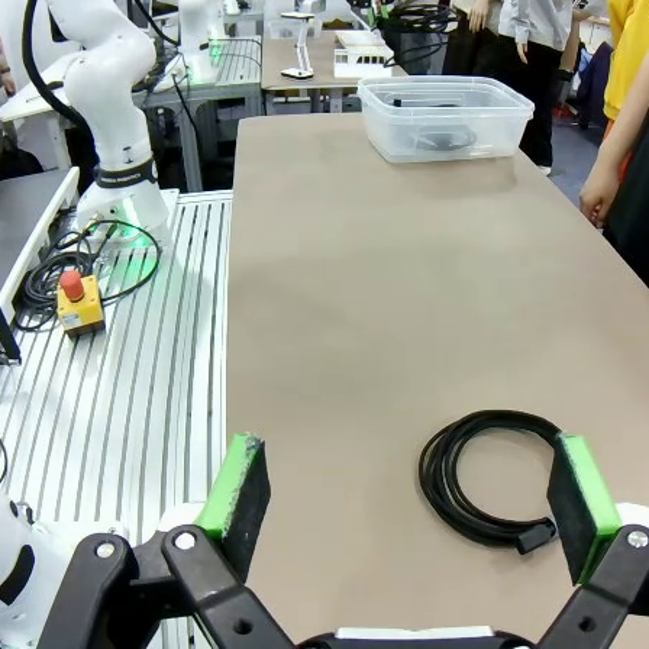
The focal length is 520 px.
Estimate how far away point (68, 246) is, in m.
0.91
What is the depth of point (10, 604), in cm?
30.5
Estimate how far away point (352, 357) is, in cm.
58.2
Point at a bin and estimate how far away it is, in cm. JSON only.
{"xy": [445, 116], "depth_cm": 90.5}
